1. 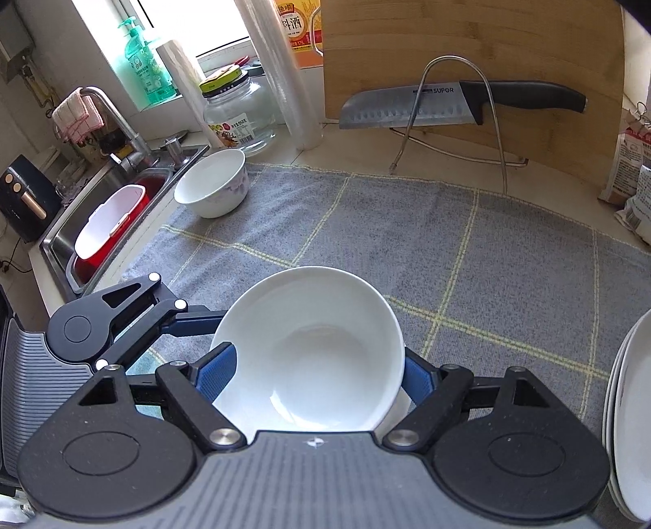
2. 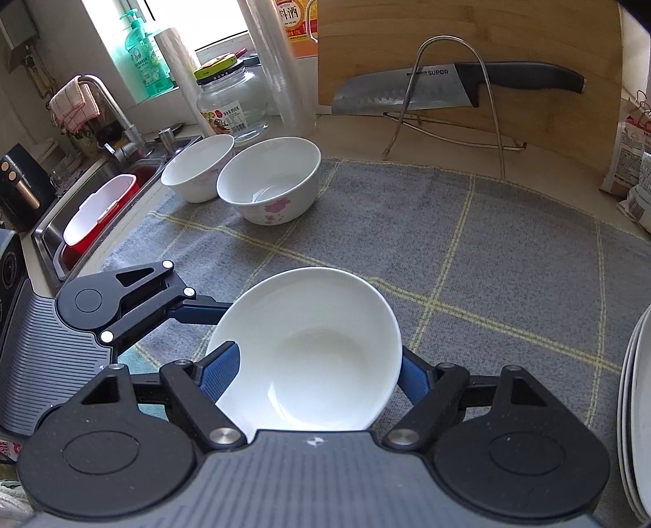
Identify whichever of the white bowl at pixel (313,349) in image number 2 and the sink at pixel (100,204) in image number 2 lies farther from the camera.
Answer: the sink
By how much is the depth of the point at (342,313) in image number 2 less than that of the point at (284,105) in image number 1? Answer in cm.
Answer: 22.5 cm
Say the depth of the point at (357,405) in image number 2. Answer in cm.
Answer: approx. 13.4 cm
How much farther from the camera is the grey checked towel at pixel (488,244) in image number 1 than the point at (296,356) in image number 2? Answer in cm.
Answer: 8.6 cm
